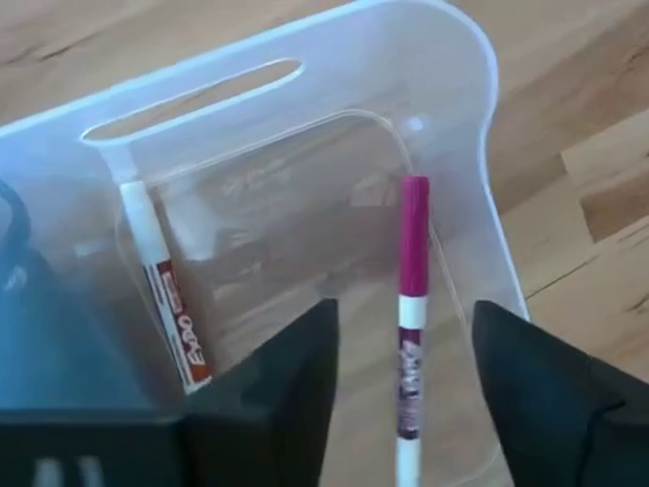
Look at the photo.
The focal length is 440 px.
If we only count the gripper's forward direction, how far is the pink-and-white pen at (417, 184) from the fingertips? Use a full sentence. The fingertips would draw level with the pink-and-white pen at (417, 184) after a forward move of 67 mm.
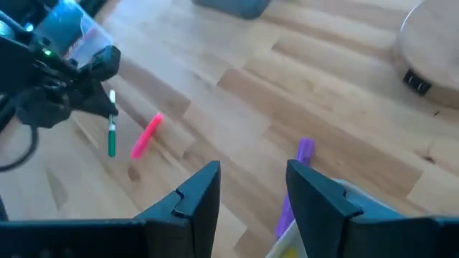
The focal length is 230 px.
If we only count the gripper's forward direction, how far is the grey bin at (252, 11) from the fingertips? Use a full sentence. The fingertips would draw level with the grey bin at (252, 11) after a forward move of 329 mm.
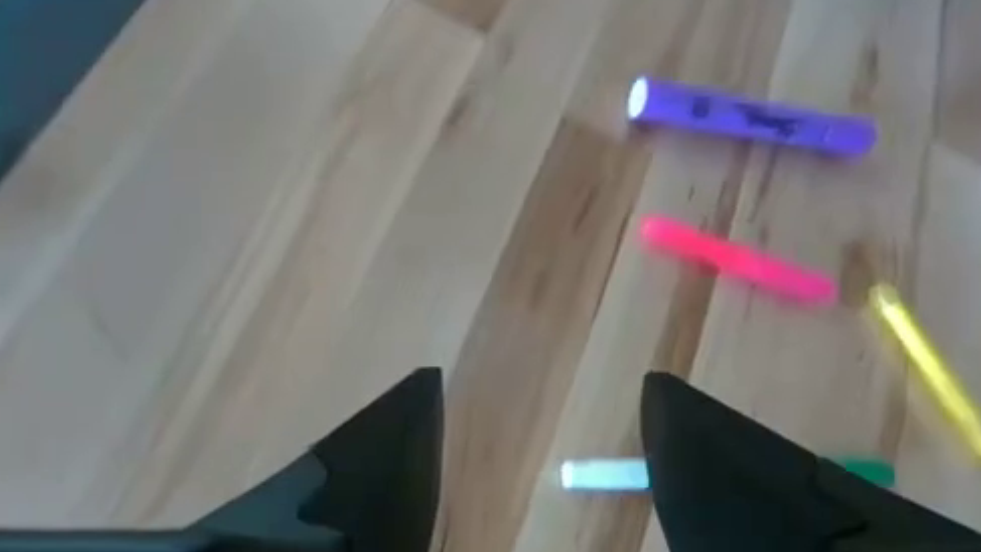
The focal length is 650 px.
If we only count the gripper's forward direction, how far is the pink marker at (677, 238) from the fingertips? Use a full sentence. The fingertips would draw level with the pink marker at (677, 238) after a forward move of 167 mm.
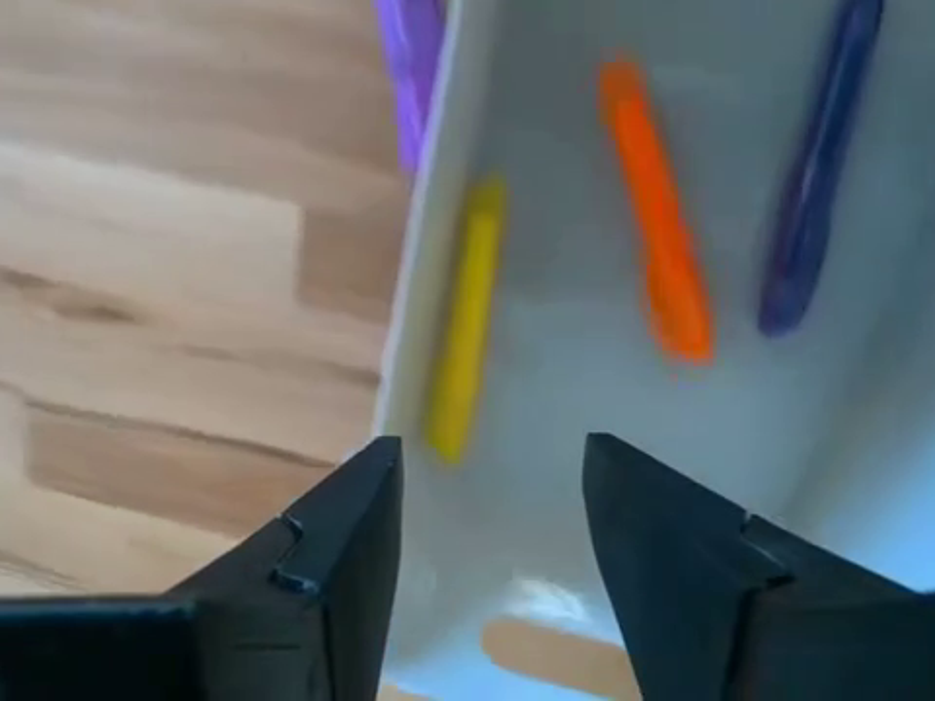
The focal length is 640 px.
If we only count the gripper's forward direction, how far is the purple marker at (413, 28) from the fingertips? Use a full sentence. The fingertips would draw level with the purple marker at (413, 28) after a forward move of 95 mm.
